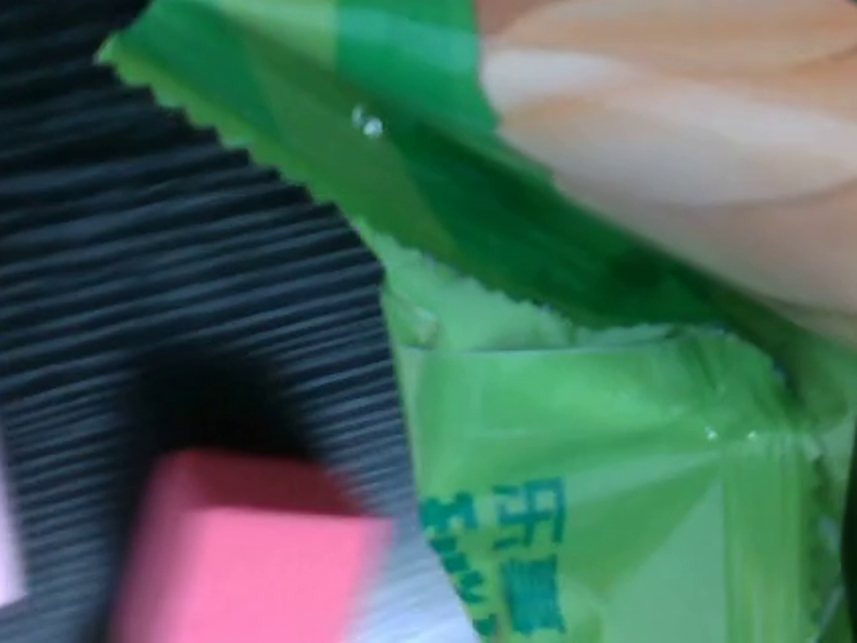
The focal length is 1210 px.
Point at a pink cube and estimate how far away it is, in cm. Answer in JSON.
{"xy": [255, 551], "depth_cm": 22.0}
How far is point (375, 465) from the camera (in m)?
0.265
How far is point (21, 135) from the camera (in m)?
0.232
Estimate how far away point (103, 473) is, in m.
0.245
